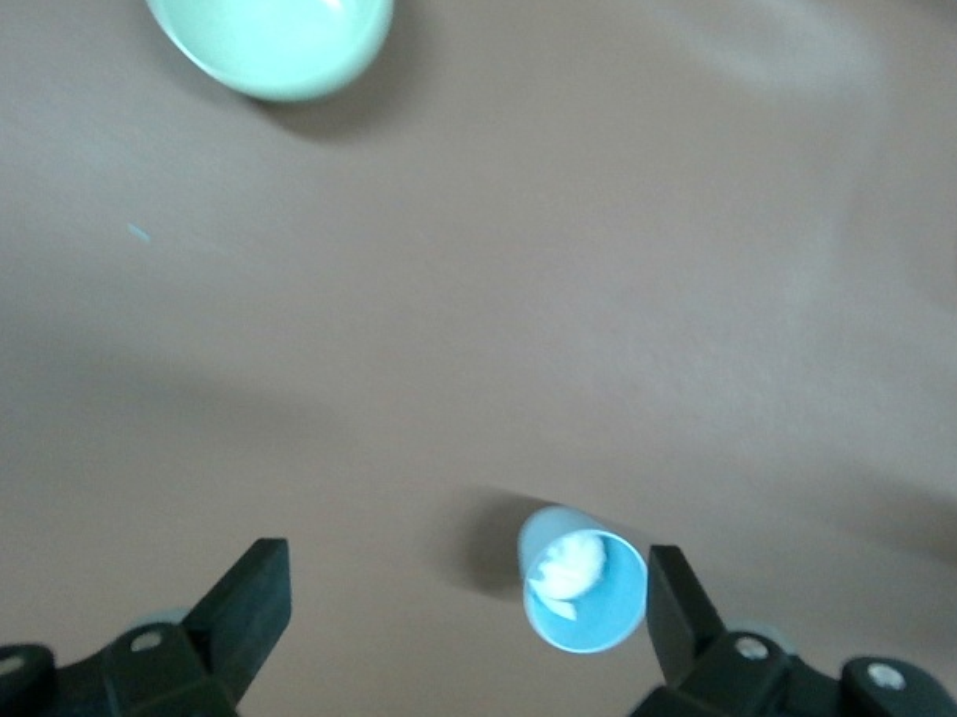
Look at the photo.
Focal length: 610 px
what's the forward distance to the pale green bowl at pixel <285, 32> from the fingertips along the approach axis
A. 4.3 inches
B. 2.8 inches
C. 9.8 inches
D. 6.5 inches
C
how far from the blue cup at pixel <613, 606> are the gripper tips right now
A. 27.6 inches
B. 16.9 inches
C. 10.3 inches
C
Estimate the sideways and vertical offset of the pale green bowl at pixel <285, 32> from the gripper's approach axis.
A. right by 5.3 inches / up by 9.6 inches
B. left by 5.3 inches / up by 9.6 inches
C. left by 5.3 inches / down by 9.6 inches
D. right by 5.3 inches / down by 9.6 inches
B
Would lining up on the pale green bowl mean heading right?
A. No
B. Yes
A
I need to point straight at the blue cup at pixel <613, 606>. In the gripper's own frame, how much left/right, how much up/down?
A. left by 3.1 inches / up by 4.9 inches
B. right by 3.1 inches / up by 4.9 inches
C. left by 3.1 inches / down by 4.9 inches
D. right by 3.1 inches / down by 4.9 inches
D
